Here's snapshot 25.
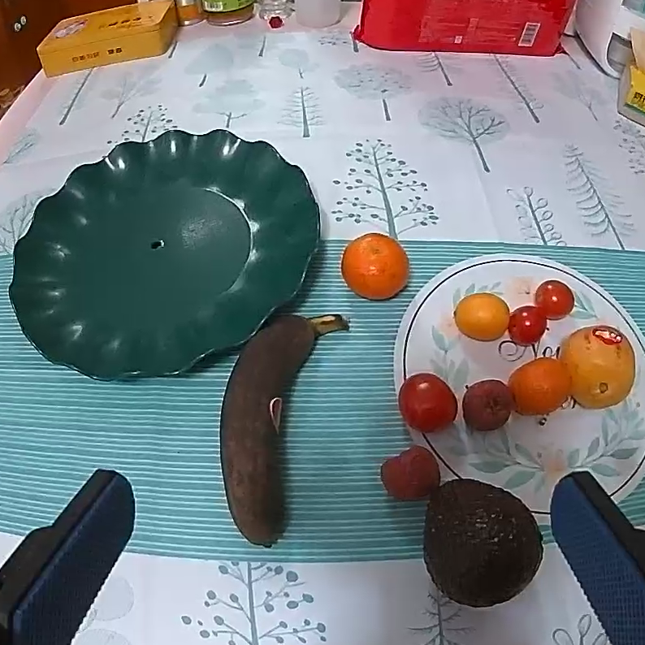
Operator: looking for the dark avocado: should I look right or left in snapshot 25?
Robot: Right
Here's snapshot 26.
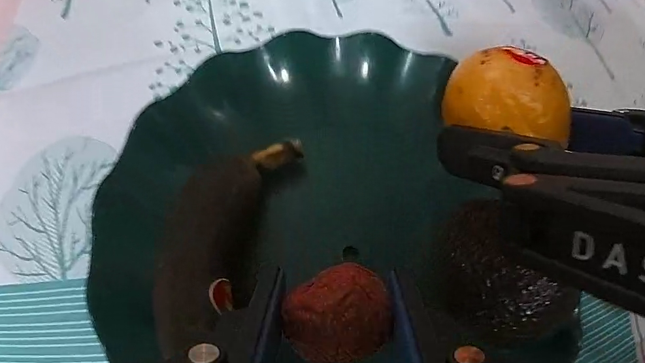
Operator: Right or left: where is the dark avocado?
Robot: Right
